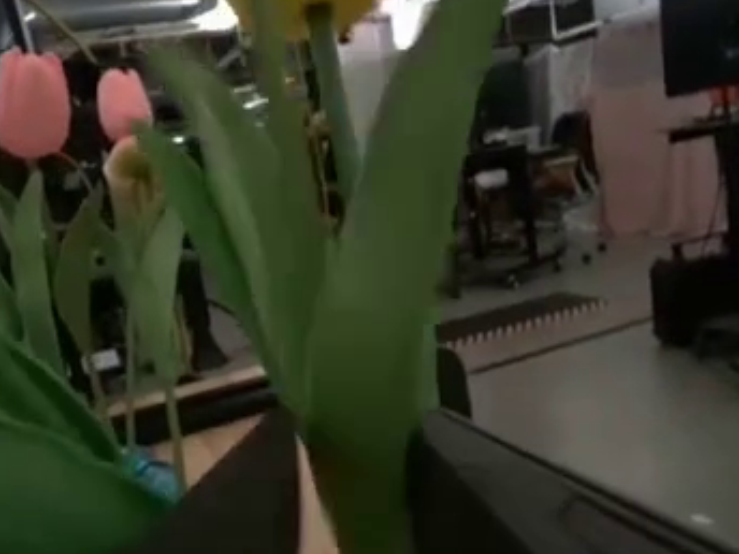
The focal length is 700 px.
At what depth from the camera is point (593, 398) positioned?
2.70m

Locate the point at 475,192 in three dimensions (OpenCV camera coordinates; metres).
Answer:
(0.729, -0.591, 5.080)

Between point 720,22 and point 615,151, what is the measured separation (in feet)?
9.07

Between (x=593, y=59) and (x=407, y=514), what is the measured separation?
5810 millimetres

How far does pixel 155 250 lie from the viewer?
13.35 inches

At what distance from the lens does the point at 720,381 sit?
2.70 m

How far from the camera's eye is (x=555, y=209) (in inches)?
210.08

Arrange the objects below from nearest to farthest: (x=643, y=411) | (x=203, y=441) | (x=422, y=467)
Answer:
(x=422, y=467), (x=203, y=441), (x=643, y=411)

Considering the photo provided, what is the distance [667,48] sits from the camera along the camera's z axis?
2969mm

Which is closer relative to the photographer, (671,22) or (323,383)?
(323,383)

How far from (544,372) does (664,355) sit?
48.8 centimetres

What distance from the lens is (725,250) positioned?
3150 millimetres

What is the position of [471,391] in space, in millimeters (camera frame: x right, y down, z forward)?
(414, 482, 2944)

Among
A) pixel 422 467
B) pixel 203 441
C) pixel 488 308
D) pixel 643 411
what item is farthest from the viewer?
pixel 488 308

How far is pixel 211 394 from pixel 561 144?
494.7 centimetres

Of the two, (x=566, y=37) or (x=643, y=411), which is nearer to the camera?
(x=643, y=411)

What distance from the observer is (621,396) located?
268.7 centimetres

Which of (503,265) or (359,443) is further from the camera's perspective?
(503,265)

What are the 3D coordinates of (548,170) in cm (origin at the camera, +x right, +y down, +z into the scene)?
(124.8, -74.5, 516.3)

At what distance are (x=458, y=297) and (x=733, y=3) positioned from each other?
7.926 feet

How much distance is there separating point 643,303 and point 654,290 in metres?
0.63

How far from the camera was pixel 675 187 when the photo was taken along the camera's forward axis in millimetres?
5087

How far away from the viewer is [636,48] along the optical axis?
16.856 feet
